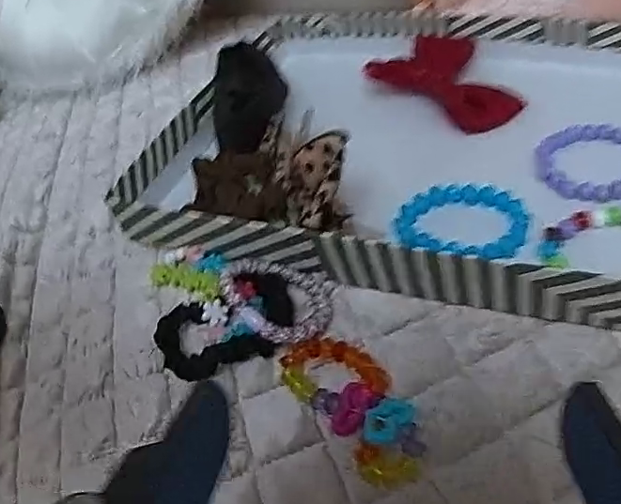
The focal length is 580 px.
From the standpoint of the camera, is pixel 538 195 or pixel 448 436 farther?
pixel 538 195

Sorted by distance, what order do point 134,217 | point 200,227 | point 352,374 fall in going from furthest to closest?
point 134,217 > point 200,227 > point 352,374

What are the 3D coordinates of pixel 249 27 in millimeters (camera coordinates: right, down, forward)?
(-70, -238, 586)

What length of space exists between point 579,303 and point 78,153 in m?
0.41

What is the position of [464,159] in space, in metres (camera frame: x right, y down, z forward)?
(0.089, -0.054, 0.324)

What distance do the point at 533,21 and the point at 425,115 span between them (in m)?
0.11

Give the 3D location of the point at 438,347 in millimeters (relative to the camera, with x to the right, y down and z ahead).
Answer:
(55, 42, 244)

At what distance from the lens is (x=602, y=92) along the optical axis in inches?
13.23

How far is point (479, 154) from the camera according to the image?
12.75 inches

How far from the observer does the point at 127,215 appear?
0.33 metres

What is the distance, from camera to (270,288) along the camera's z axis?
28.3 centimetres

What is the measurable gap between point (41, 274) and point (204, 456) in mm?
306

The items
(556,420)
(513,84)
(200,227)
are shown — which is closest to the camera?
(556,420)

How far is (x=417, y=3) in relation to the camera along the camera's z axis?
521 mm

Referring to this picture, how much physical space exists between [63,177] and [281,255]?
0.25m

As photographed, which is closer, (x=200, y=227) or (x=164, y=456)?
(x=164, y=456)

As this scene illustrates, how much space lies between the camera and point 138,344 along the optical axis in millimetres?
291

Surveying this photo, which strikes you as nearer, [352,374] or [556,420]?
[556,420]

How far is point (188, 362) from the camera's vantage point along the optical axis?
26.1cm

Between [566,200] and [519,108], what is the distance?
85 millimetres

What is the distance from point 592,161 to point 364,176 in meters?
0.13

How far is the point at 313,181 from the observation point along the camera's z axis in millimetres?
286

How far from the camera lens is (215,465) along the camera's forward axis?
10.5cm
